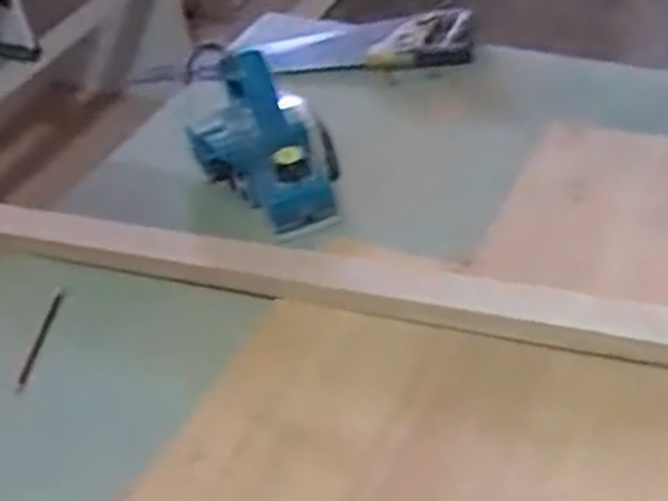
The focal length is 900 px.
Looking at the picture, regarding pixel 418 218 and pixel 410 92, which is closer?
pixel 410 92

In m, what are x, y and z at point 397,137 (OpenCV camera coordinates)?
(0.099, -0.174, 1.393)

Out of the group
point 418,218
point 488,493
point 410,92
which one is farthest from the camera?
point 418,218

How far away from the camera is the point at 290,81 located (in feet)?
4.508

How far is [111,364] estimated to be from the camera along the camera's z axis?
97.5cm

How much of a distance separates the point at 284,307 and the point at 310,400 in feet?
0.471

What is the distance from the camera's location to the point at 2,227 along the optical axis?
1.128 metres

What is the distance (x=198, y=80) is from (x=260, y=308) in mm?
514

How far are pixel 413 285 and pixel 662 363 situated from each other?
0.254 meters

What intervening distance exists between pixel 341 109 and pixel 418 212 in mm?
211

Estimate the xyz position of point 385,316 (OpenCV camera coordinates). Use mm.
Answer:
(52, 67, 911)

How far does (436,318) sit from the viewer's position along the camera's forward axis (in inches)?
35.30

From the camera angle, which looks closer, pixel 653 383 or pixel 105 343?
pixel 653 383

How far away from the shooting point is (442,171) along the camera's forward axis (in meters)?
1.423

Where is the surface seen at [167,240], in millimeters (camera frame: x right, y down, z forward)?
(-191, -12, 1035)

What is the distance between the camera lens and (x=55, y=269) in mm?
1112

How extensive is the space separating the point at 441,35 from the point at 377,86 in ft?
0.403

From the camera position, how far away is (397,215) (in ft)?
4.824

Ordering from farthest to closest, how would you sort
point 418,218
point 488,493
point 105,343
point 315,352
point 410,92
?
1. point 418,218
2. point 410,92
3. point 105,343
4. point 315,352
5. point 488,493

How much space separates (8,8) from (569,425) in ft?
6.070

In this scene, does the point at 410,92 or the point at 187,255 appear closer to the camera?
the point at 187,255

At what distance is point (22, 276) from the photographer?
114.0 cm

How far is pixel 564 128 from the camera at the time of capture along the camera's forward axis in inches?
48.84
